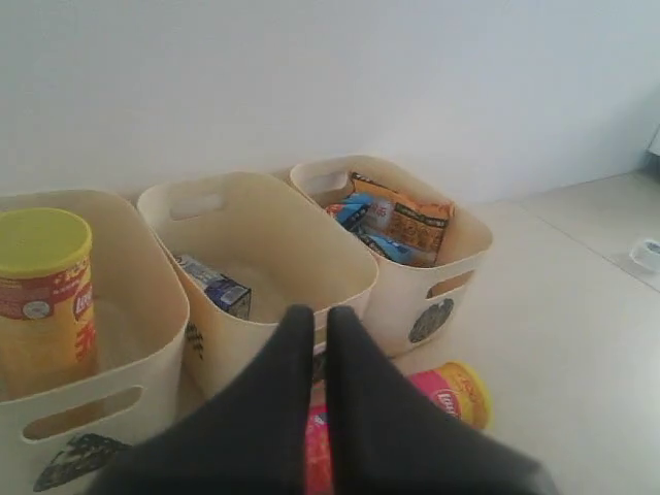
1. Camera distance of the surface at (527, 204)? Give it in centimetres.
Looking through the camera, the surface at (527, 204) is about 101 cm away.
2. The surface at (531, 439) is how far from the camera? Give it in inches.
The camera sees the surface at (531, 439) at a depth of 21 in.
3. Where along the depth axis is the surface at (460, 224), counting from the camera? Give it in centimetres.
The camera is separated from the surface at (460, 224) by 64 cm.
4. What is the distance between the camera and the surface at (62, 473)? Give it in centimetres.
Along the camera's viewing axis, the surface at (62, 473) is 39 cm out.
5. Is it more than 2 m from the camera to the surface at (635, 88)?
no
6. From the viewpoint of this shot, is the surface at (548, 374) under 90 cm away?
yes
